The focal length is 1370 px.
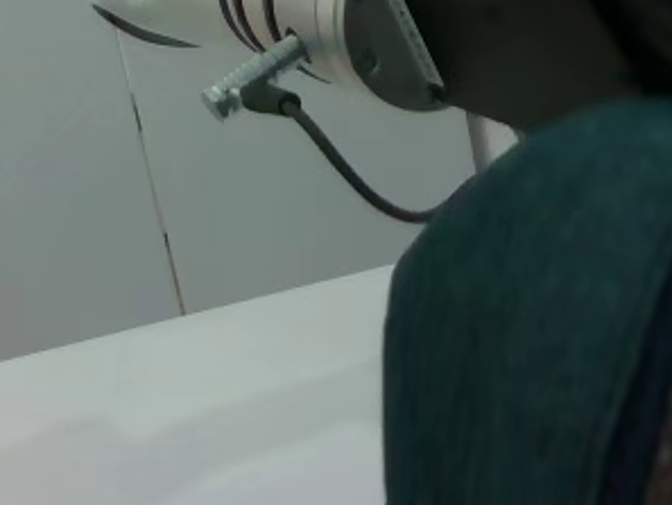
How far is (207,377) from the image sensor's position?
2.426ft

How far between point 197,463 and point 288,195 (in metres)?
0.897

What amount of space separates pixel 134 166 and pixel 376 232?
11.11 inches

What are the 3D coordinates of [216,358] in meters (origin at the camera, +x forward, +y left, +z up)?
(0.762, 0.067, -0.059)

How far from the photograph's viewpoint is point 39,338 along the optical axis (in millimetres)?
1562

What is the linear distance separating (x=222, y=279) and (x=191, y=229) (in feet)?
0.229

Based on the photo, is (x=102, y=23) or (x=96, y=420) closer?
(x=96, y=420)

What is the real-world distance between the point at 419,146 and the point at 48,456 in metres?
0.897

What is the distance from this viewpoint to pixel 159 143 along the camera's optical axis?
1494 mm

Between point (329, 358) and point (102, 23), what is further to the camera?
point (102, 23)

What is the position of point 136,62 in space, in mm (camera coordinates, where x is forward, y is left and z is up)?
(1461, 215, 205)

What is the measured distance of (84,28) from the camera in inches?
56.79

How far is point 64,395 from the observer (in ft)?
2.438

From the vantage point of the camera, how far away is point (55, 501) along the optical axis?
2.064 ft

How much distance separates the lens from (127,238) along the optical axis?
5.012 feet

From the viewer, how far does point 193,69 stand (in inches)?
57.82

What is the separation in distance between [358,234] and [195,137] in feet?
0.708

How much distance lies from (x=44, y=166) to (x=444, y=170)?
1.455 feet

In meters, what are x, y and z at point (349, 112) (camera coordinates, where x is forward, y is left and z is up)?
(1.495, -0.015, 0.154)

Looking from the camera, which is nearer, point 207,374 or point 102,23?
point 207,374

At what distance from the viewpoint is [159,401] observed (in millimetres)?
716
